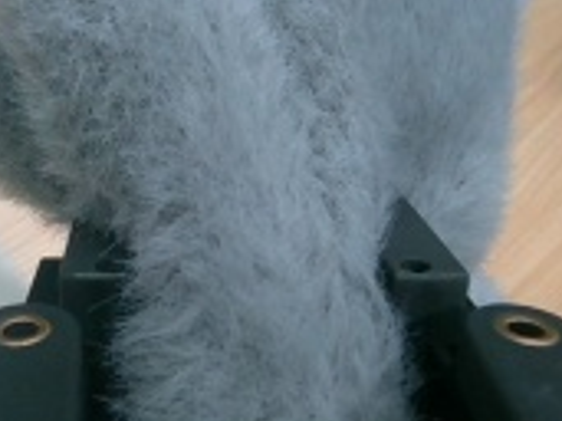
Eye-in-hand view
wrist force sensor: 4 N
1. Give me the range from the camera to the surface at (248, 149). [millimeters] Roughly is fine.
About 87 mm.
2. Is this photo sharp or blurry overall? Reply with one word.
Blurry
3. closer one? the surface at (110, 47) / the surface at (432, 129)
The surface at (110, 47).
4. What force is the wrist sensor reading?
4 newtons
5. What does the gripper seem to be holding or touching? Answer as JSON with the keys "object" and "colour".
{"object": "something soft and fluffy", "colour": "grey"}
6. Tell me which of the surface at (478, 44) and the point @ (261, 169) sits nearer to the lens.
The point @ (261, 169).
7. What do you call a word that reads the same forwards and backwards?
It is called a palindrome, such as "level".
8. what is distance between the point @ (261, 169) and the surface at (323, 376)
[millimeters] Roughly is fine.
About 25 mm.
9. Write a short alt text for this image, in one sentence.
A close-up of fluffy grey material between the black parts of a gripper.
